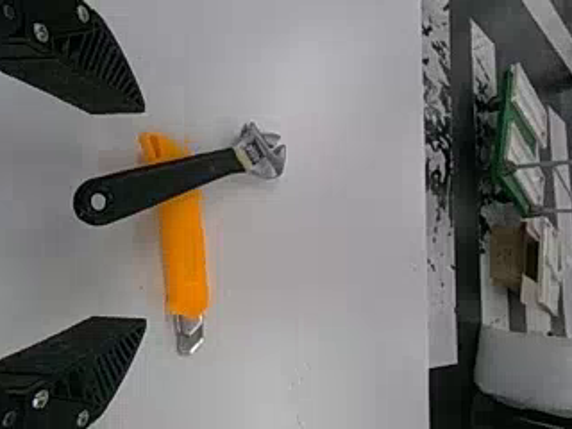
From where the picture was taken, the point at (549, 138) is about 368.9 cm away.
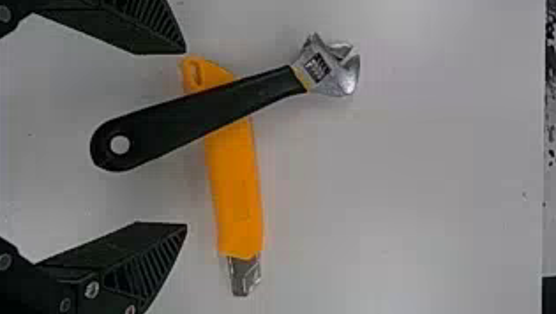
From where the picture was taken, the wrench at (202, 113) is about 21.3 cm away.
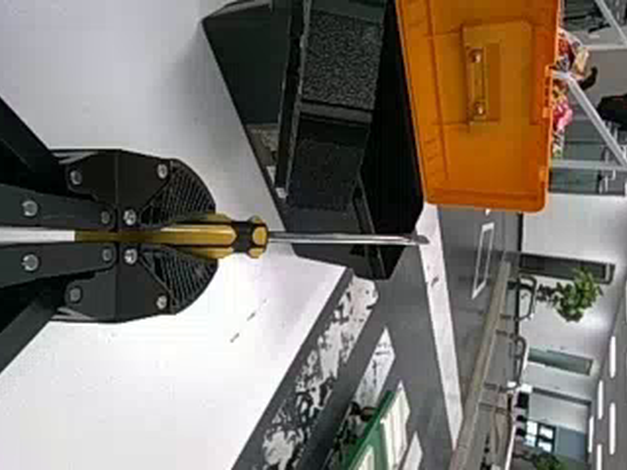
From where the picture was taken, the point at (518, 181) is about 60.8 cm away.
